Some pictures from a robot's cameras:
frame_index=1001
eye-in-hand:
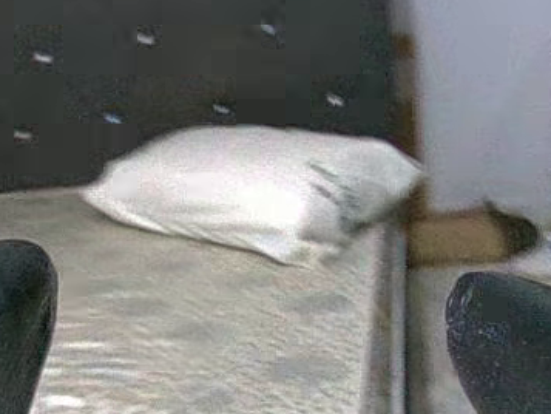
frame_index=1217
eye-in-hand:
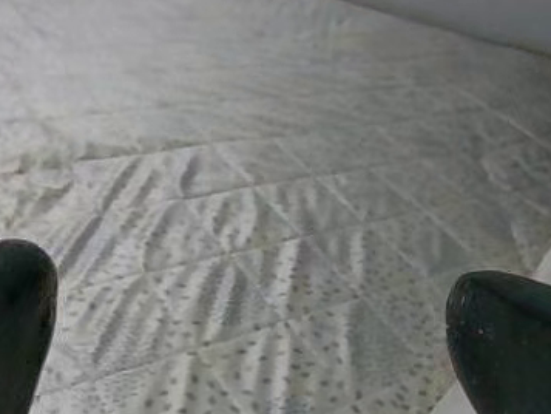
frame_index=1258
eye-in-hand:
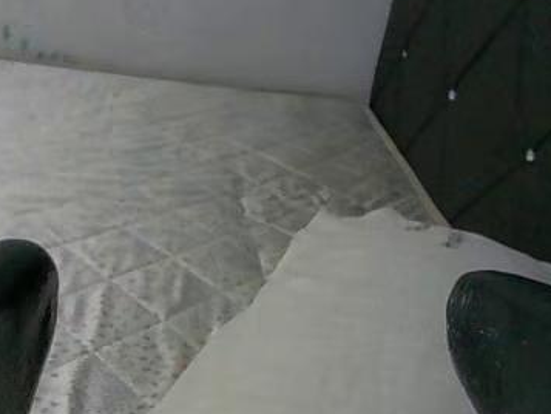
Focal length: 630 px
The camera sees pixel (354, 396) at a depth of 16.7 inches.
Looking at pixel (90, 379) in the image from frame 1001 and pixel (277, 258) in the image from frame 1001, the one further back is pixel (277, 258) in the image from frame 1001.
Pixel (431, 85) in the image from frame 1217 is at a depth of 44.5 inches.
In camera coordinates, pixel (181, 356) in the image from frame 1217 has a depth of 20.6 inches.
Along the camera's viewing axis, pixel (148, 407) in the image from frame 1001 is 28.9 inches out.
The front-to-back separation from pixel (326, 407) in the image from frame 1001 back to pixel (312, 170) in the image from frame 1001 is 14.5 inches.
